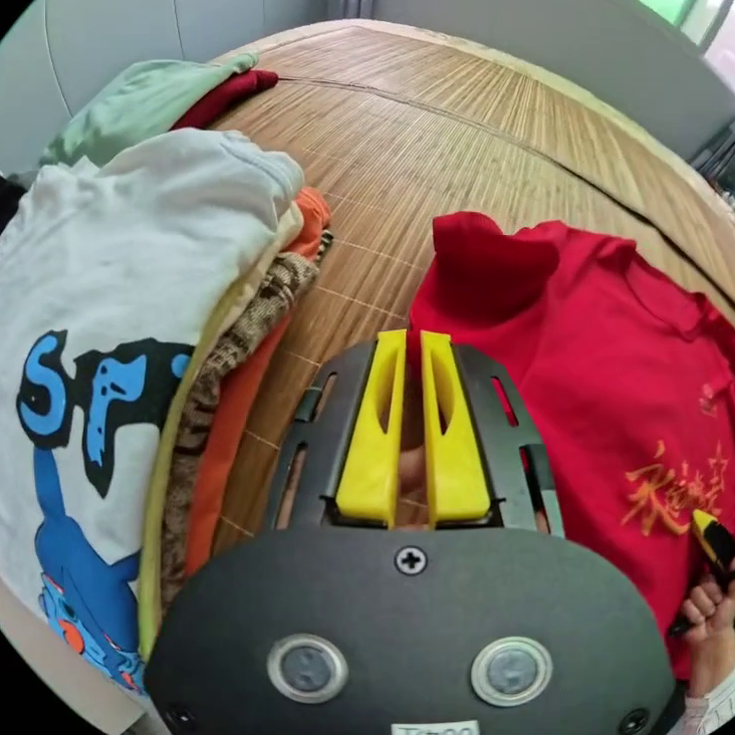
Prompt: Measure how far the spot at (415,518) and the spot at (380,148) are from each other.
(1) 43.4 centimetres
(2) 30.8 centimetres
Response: 1

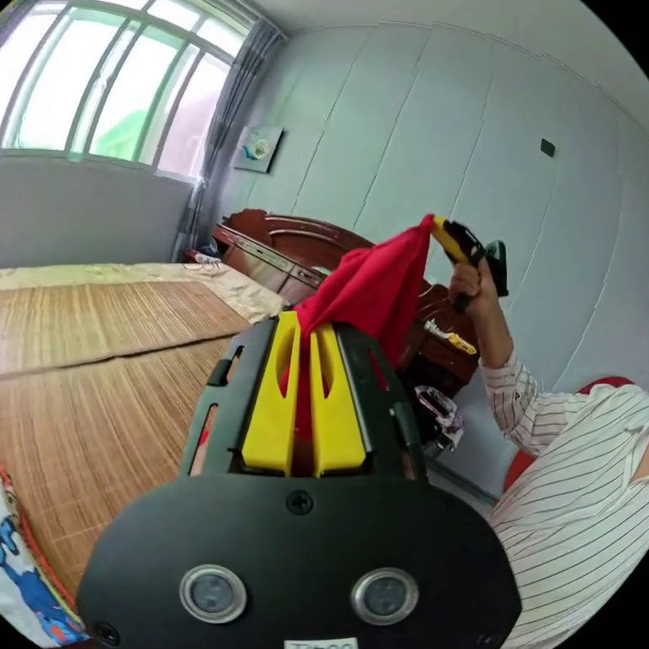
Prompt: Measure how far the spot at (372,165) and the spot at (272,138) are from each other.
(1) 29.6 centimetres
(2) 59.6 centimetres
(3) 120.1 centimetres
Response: 3

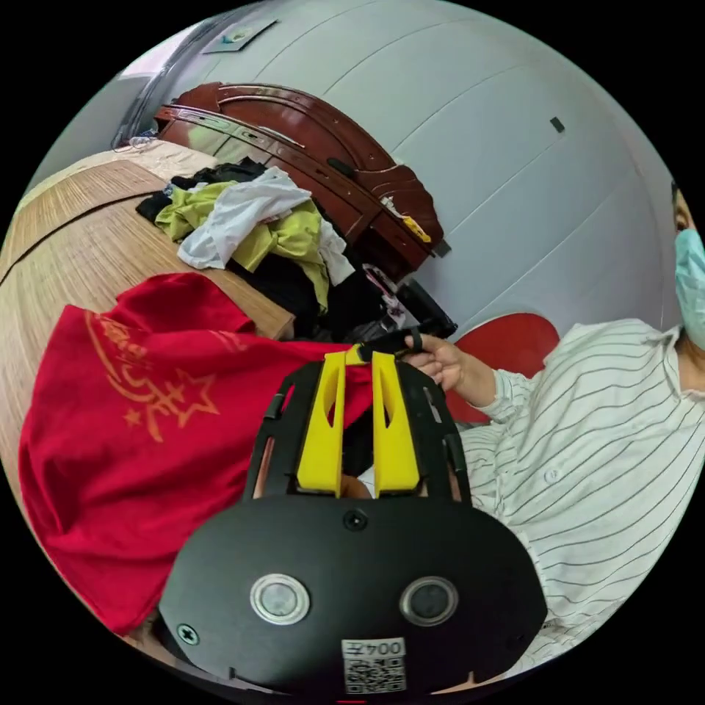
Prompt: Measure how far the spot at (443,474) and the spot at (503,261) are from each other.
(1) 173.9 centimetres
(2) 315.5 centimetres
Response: 1

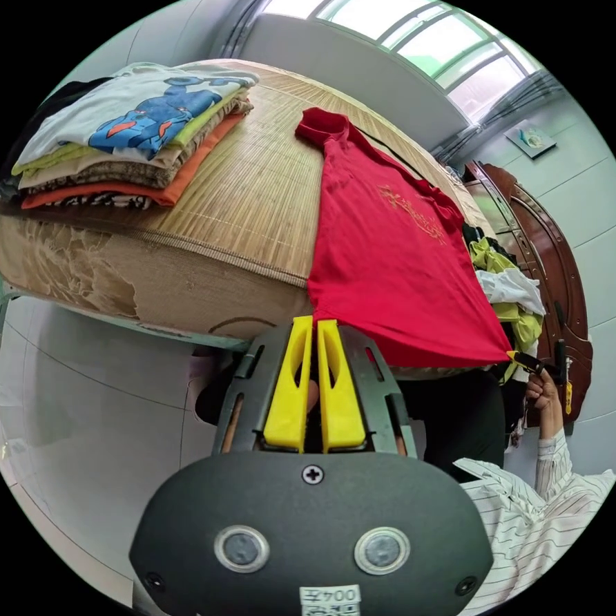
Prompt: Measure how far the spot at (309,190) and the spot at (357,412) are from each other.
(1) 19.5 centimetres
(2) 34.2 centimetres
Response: 2

